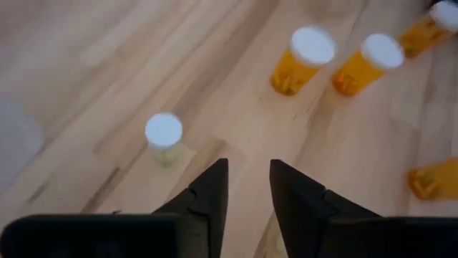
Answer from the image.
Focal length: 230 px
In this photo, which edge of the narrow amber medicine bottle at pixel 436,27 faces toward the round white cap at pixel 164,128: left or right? left
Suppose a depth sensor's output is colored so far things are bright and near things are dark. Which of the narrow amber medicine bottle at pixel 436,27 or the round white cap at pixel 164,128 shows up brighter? the narrow amber medicine bottle
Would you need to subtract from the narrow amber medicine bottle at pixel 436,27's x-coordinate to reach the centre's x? yes
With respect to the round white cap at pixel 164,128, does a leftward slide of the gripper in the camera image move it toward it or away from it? toward it
